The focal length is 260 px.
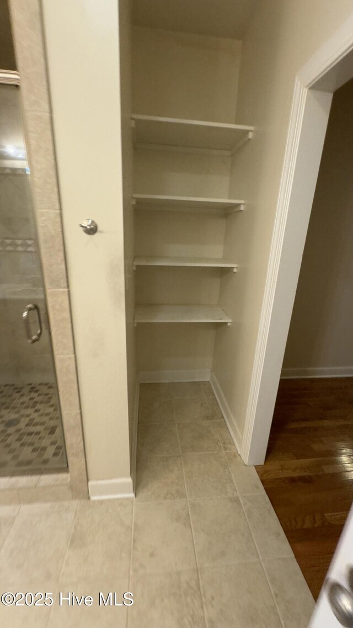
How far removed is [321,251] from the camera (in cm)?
223

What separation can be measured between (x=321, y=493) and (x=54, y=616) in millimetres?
1390

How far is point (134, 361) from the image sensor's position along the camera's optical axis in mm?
1979

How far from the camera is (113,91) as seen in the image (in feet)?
2.89

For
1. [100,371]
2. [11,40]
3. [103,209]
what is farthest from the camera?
[11,40]

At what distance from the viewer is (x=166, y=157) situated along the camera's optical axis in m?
1.87

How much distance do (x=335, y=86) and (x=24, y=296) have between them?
160 centimetres

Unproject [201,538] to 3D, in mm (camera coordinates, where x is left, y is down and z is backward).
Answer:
(-120, 1075, -1265)

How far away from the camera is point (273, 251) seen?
1.26 metres

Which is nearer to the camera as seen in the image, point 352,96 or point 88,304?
point 88,304

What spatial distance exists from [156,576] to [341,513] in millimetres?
1008

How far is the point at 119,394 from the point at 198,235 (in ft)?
4.52

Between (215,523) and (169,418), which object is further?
(169,418)

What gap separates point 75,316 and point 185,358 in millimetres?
1492

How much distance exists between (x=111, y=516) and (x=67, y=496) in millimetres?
265

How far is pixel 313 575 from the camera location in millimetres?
1138

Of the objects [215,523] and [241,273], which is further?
[241,273]

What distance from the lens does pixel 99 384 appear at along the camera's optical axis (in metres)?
1.20

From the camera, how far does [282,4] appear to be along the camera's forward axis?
1206mm

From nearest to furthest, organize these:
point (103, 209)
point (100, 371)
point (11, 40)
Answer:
point (103, 209) < point (100, 371) < point (11, 40)

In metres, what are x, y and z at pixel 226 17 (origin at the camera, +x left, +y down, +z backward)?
(-0.29, -1.73, -1.54)

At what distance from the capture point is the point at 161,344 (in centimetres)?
237

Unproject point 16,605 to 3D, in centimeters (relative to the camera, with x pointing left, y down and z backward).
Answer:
(62, 113, -102)
